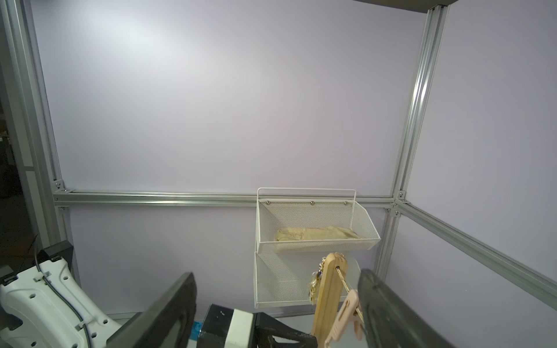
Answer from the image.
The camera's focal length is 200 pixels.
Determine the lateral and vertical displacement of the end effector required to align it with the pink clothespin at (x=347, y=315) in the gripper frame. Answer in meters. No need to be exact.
Right: 0.08 meters, down: 0.13 meters.
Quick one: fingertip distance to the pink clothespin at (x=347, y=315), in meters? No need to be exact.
Approximately 0.16 meters.
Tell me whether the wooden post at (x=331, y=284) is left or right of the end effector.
Right.
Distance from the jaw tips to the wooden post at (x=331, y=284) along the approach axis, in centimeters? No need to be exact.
Approximately 11 centimeters.
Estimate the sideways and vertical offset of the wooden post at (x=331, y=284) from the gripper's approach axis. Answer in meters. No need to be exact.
Right: 0.08 meters, down: 0.16 meters.
